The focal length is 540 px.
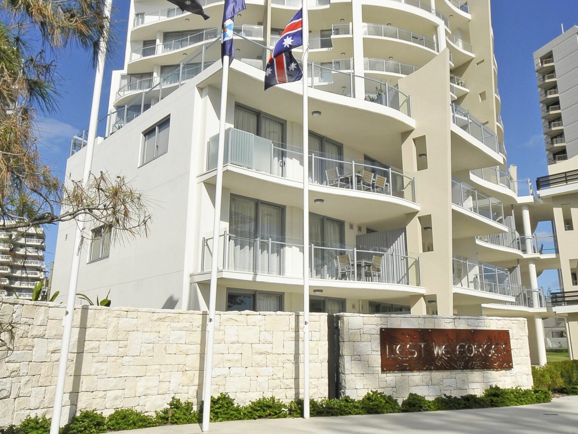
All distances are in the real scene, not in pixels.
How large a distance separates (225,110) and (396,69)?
1616cm

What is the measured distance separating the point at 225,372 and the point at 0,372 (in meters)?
5.07

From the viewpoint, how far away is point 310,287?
1843 centimetres

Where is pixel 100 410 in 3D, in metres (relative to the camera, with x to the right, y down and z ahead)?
(-4.02, 4.14, 12.49)

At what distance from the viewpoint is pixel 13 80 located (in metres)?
5.35

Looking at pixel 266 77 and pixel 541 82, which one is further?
pixel 541 82

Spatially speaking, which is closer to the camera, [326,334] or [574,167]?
[326,334]

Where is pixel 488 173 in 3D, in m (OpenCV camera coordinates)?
(11.33, -2.48, 29.55)

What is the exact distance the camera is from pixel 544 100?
72.0 m

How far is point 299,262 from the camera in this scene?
19120 mm

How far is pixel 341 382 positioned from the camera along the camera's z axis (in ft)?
49.4

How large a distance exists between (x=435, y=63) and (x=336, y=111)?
204 inches

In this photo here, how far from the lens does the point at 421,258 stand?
2082cm

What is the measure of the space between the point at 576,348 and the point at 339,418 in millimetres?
27634

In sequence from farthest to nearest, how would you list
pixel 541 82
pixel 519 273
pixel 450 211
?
pixel 541 82, pixel 519 273, pixel 450 211

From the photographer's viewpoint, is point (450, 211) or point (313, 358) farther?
point (450, 211)

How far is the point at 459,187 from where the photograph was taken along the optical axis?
23.0 m

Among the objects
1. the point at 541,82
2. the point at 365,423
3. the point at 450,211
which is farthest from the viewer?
the point at 541,82

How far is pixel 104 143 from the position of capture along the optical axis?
24.1 m

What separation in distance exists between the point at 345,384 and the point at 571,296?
2212 centimetres

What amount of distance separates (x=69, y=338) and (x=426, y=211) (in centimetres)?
1428

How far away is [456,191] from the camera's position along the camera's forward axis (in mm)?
22848

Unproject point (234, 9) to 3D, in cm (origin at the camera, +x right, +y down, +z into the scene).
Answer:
(-139, -540, 1402)
